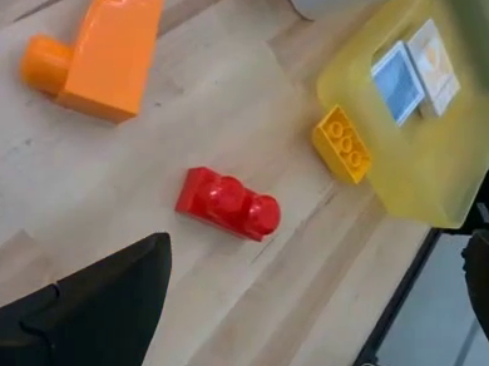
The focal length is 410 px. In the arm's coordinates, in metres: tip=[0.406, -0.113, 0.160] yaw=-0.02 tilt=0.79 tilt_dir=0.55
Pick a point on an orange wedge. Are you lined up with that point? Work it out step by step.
Orange wedge: at (100, 48)
Where the gripper would land, going straight down: (111, 218)
Gap right in the image ≈ -0.016 m
Gap up in the image ≈ 0.092 m
Image right, in the arm's axes = (cos(yaw), sin(yaw)) = (cos(-0.02), sin(-0.02)) = (1.000, -0.020)
Image up, in the arm's axes = (-sin(yaw), cos(yaw)) = (0.020, 1.000)
Move = gap right × image right + gap up × image up = -0.016 × (1.000, -0.020) + 0.092 × (0.020, 1.000) = (-0.014, 0.092) m
New position = tip + move = (0.406, -0.113) + (-0.014, 0.092) = (0.392, -0.021) m
Length of the move = √((-0.014)² + 0.092²) = 0.093 m
Lined up (within 0.02 m)? 0.093 ≥ 0.02, so no
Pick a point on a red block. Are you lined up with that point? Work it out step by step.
Red block: at (230, 202)
Where the gripper would land, going straight down: (111, 218)
Gap right in the image ≈ 0.060 m
Gap up in the image ≈ 0.009 m
Image right, in the arm's axes = (cos(yaw), sin(yaw)) = (cos(-0.02), sin(-0.02)) = (1.000, -0.020)
Image up, in the arm's axes = (-sin(yaw), cos(yaw)) = (0.020, 1.000)
Move = gap right × image right + gap up × image up = 0.060 × (1.000, -0.020) + 0.009 × (0.020, 1.000) = (0.060, 0.008) m
New position = tip + move = (0.406, -0.113) + (0.060, 0.008) = (0.466, -0.105) m
Length of the move = √(0.060² + 0.008²) = 0.061 m
Lined up (within 0.02 m)? 0.061 ≥ 0.02, so no
